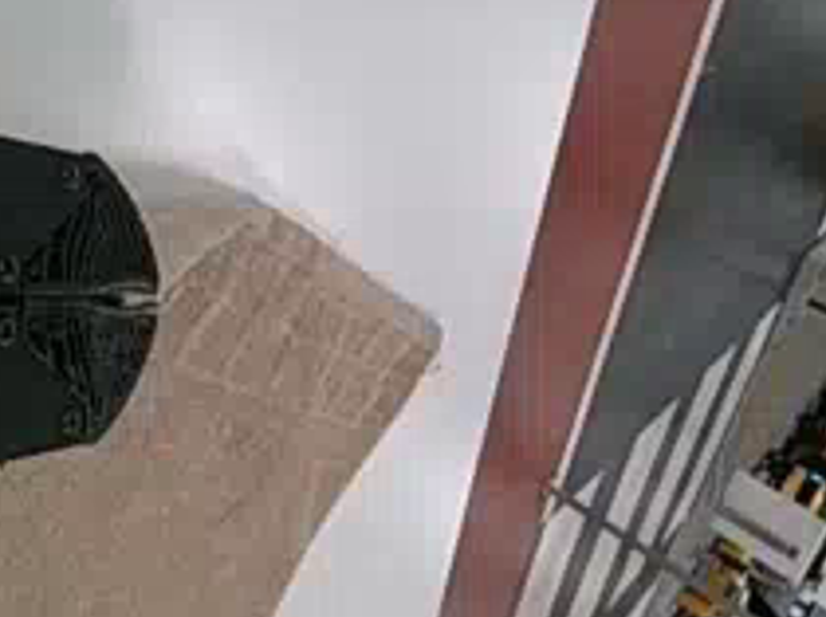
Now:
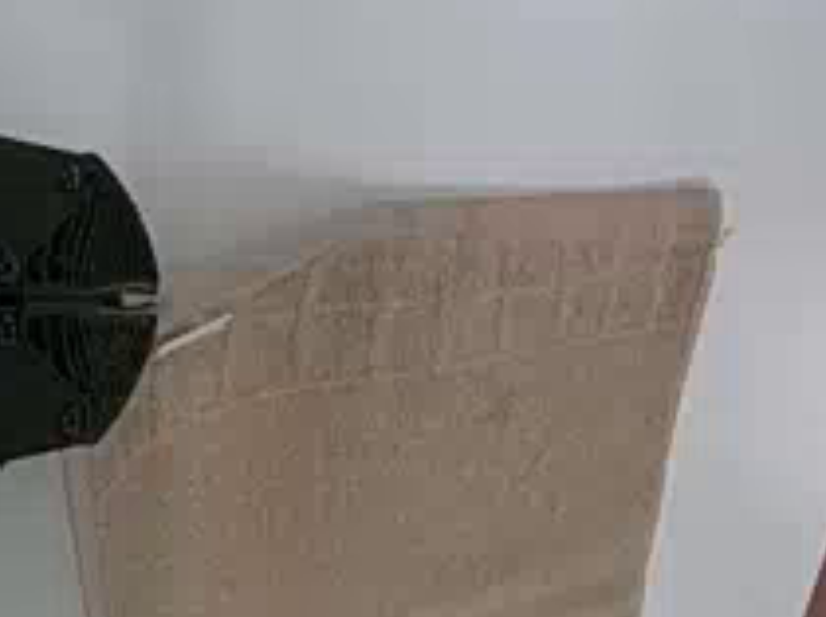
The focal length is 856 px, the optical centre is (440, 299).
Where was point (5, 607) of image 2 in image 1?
out of view
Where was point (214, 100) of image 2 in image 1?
out of view
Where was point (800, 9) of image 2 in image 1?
out of view
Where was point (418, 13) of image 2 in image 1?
out of view
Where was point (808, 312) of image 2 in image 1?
out of view
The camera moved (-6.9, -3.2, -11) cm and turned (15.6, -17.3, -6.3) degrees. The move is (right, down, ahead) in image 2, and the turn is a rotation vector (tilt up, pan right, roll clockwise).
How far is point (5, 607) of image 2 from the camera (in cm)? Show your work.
Same point in image 1: out of view, so can't triangulate
Depth by eye: about 34.3 cm
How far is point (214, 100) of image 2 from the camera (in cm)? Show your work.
Same point in image 1: out of view, so can't triangulate
Depth by eye: about 30.6 cm
